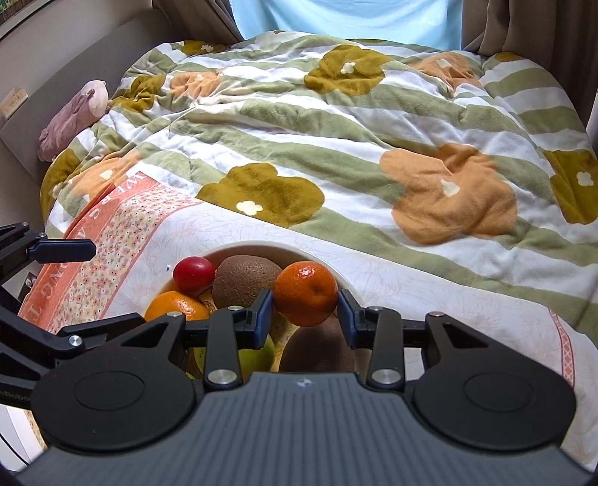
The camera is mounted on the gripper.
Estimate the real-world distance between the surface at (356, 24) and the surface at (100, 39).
1266 millimeters.
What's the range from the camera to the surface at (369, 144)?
552 millimeters.
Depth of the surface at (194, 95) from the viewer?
859 millimeters.
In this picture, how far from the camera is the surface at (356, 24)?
1013 millimeters.
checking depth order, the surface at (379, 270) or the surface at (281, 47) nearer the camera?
The surface at (379, 270).
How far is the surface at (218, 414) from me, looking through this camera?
45 millimeters.
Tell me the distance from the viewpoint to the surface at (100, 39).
848 millimeters.
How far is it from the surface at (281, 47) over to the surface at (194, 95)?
381 millimeters.
